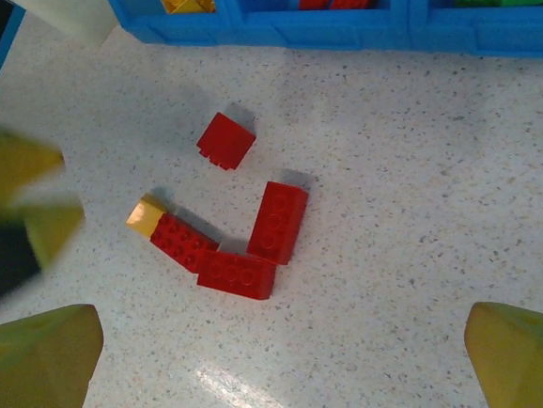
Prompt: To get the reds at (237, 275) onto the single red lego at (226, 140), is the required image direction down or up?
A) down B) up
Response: B) up

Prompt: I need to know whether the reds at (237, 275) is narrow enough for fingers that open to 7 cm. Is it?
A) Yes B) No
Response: A) Yes

